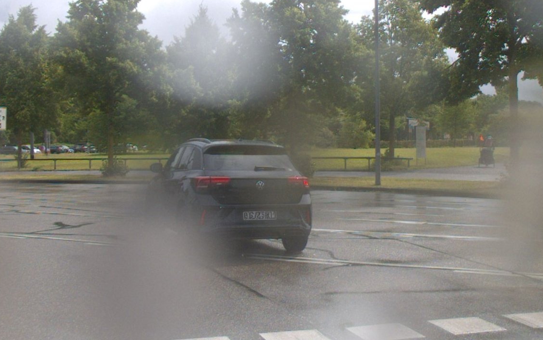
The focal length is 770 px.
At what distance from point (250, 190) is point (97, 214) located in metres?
8.21

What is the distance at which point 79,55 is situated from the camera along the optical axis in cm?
3495

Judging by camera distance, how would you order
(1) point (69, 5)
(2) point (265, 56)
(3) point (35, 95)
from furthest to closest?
1. (3) point (35, 95)
2. (1) point (69, 5)
3. (2) point (265, 56)

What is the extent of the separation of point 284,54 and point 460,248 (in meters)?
21.1

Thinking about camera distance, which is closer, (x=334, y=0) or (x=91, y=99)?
(x=334, y=0)

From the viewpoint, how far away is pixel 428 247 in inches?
452

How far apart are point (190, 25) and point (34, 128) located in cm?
1261

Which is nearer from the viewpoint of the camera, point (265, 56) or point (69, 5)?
point (265, 56)

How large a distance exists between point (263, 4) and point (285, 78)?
3.69 m

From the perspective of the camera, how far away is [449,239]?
12713mm

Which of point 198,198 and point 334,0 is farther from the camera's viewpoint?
point 334,0

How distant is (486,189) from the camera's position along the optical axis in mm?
25093

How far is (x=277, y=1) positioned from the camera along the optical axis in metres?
31.1

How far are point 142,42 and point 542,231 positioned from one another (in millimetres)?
27782

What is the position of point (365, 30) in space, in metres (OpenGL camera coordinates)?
(4.90, 6.92, -39.95)

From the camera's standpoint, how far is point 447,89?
28.1m

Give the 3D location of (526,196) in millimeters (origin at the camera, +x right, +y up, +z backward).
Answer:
(7803, -772, -23550)

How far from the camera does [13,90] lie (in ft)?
158

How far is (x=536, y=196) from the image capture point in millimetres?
23281

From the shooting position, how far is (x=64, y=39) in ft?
116

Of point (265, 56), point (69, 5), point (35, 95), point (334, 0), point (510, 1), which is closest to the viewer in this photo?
point (510, 1)

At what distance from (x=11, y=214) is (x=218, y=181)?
9325 mm

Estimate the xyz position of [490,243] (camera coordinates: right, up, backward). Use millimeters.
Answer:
(3408, -1089, -12016)
